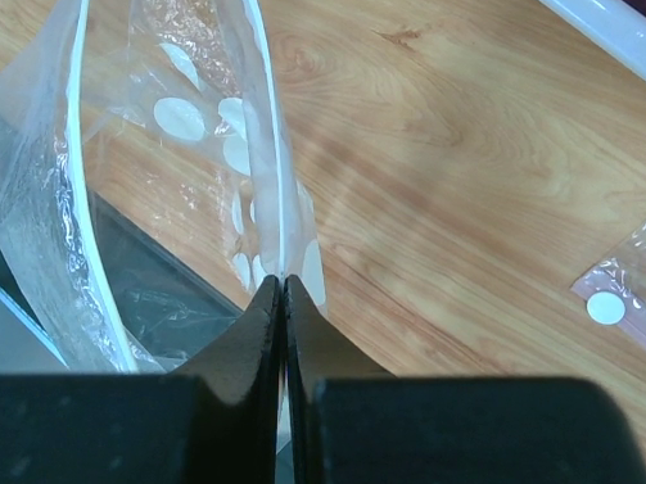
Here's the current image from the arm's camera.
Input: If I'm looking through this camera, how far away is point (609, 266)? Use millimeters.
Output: I'd estimate 256 mm.
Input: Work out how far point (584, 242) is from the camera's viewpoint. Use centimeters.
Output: 26.2 cm.
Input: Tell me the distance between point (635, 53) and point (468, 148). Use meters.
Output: About 0.123 m, straight-line.
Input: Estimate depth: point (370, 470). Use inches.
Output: That's 1.2 in.
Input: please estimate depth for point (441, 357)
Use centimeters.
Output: It's about 29.4 cm away.
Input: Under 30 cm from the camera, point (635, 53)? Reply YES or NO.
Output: YES
